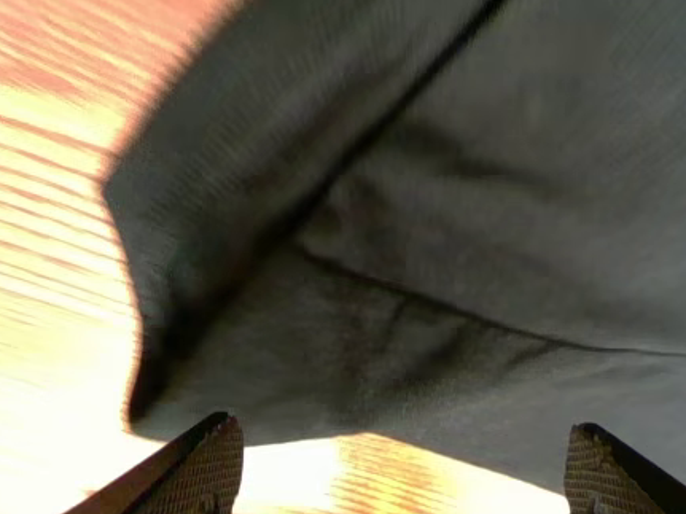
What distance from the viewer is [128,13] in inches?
4.81

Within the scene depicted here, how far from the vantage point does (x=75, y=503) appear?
258mm

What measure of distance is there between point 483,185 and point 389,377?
0.080 m

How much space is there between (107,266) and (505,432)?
148 mm

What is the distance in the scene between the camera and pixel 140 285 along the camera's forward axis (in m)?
0.171

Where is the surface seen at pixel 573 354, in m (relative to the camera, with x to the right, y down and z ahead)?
(0.075, 0.032, 0.160)

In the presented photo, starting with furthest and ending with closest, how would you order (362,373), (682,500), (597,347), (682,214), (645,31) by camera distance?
(362,373)
(597,347)
(682,214)
(645,31)
(682,500)

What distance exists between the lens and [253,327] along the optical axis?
0.571 ft

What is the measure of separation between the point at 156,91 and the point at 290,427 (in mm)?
130

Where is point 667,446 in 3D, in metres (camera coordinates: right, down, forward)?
(0.124, 0.072, 0.182)

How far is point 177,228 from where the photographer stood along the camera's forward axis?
0.510 feet

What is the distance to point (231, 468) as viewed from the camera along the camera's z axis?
95mm

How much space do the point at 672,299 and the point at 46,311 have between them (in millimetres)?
199

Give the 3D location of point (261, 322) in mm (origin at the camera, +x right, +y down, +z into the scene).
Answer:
(-26, 21, 173)

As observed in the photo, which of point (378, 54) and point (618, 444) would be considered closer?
point (618, 444)

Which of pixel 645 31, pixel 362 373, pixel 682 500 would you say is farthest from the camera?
pixel 362 373

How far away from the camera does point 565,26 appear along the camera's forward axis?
10.6cm

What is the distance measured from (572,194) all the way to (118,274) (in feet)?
0.447

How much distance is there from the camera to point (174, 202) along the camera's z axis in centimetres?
15.0

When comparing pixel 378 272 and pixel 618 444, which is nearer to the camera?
pixel 618 444

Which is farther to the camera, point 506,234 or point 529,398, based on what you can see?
point 529,398

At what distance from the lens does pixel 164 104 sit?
0.133 m
